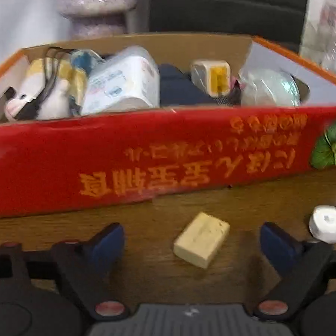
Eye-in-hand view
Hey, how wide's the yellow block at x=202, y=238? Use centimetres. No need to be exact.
2 centimetres.

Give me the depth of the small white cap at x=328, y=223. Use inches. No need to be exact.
7 inches.

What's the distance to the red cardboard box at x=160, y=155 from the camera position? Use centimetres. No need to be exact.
16 centimetres.

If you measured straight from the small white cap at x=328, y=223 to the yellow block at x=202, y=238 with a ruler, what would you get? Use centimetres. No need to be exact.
9 centimetres.

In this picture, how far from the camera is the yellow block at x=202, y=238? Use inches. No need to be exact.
6 inches.

